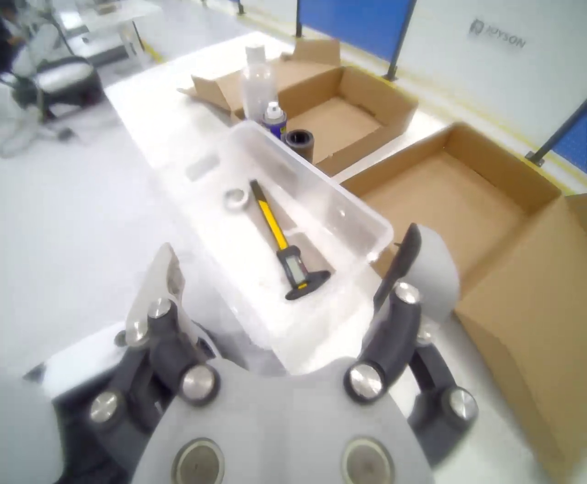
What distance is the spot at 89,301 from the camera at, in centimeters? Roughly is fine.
Roughly 107 centimeters from the viewpoint.
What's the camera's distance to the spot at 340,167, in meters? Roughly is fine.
The camera is 0.42 meters from the spot at 340,167.
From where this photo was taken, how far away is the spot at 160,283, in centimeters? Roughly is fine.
About 9 centimeters.
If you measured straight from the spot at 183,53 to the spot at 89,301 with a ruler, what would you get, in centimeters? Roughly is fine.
Best guess: 291 centimeters.
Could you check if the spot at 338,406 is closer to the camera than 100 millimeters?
Yes.
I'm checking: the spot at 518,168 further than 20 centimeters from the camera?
Yes.
